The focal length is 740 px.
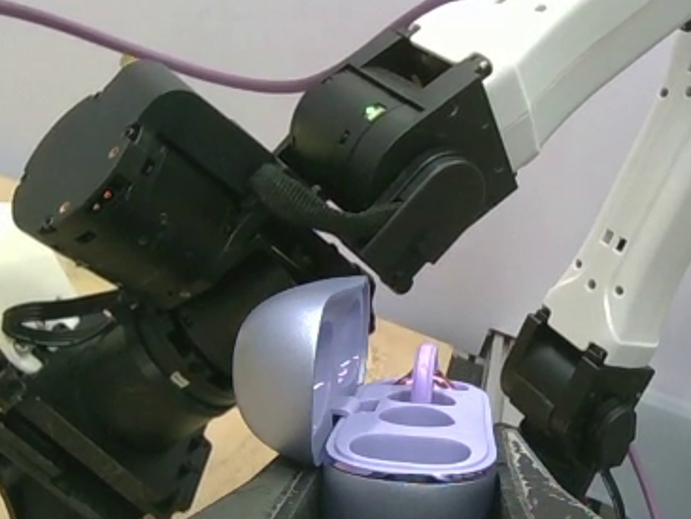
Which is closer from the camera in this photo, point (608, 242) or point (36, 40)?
point (608, 242)

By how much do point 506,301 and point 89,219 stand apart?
0.601 metres

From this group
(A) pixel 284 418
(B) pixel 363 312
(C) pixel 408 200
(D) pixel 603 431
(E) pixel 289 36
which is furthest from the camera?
(E) pixel 289 36

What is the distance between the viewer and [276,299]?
11.9 centimetres

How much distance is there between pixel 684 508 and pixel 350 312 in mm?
549

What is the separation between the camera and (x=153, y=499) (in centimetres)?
30.1

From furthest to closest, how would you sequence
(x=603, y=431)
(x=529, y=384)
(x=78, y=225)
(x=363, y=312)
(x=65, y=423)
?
(x=529, y=384), (x=603, y=431), (x=65, y=423), (x=78, y=225), (x=363, y=312)

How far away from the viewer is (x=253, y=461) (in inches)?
19.55

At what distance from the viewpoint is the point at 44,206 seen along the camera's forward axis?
237mm

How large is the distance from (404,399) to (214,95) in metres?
0.685

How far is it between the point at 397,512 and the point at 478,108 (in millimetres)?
203

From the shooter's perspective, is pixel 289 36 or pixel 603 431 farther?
pixel 289 36

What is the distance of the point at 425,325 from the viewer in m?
0.804

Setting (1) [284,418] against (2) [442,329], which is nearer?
(1) [284,418]

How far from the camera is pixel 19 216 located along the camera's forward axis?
0.799 feet

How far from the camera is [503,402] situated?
25.70 inches

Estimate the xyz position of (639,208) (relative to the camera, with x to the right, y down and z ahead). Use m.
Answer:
(0.167, -0.030, 0.404)

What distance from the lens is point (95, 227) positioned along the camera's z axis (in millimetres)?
231

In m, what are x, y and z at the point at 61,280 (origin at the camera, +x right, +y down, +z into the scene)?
(-0.109, 0.009, 0.306)

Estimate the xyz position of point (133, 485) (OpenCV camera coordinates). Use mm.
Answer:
(-83, 90, 298)

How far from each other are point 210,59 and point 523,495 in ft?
2.377

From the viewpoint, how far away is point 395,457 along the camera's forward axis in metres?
0.112

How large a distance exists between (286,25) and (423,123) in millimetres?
514
